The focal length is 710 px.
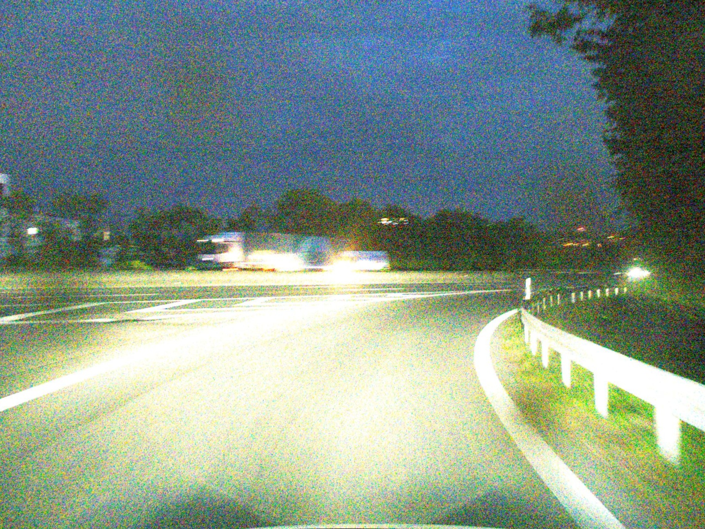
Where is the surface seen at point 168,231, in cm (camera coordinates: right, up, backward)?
(-1916, 330, -7403)

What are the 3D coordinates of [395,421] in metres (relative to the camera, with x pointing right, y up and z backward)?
(0.41, -1.45, -6.91)

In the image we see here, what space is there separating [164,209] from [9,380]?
64.9 m

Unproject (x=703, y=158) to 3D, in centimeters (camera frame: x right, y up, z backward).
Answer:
(577, 166, -1175)

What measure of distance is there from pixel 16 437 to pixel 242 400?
7.98 ft

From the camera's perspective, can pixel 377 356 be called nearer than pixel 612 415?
No

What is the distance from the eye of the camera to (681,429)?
6.04m

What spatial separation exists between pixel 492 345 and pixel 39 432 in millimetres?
10349

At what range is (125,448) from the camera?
559 cm

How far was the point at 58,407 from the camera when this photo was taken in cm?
668

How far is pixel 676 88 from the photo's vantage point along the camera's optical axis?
37.5 ft

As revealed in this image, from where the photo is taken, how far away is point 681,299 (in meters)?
15.7

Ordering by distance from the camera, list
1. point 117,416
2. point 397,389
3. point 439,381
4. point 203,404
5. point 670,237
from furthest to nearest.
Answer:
point 670,237 > point 439,381 > point 397,389 > point 203,404 > point 117,416

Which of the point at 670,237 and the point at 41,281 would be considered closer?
the point at 670,237

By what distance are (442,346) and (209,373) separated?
234 inches

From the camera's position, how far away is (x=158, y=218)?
69.7 metres

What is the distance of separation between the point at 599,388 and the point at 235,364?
195 inches

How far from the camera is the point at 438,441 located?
6.32 meters

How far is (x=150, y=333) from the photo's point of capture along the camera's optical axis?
44.7ft

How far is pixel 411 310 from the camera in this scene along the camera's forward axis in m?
23.9

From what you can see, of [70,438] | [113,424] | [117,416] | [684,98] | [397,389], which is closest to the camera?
[70,438]

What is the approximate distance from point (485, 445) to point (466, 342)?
349 inches

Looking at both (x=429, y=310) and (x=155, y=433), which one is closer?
(x=155, y=433)
